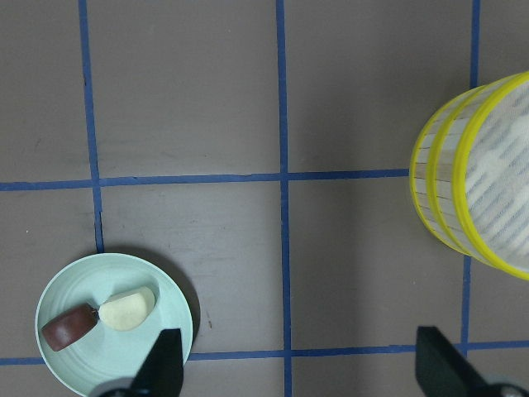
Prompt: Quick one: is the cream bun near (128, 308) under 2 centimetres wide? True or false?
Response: False

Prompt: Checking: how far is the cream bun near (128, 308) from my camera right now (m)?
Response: 0.47 metres

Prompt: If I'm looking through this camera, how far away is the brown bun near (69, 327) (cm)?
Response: 47 centimetres

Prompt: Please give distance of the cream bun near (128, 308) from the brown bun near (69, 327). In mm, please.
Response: 77 millimetres

